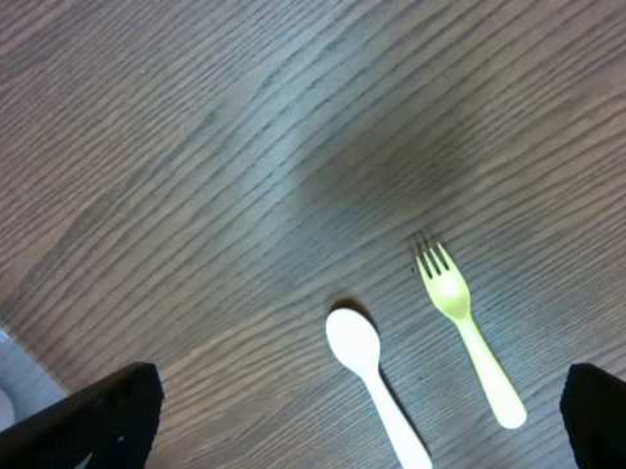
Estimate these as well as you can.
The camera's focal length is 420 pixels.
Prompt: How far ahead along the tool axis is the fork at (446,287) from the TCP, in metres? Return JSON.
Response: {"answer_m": 0.169}

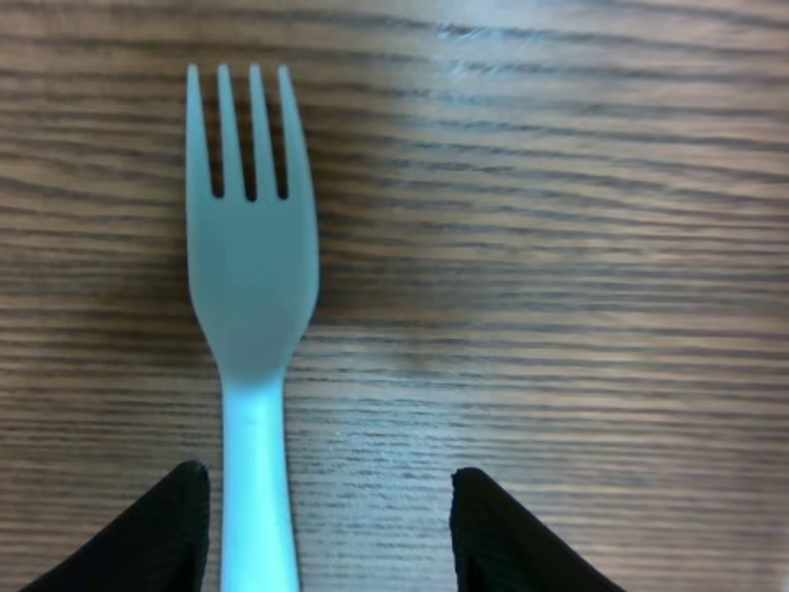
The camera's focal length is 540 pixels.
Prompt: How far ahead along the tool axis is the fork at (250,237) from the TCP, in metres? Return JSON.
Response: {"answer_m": 0.028}

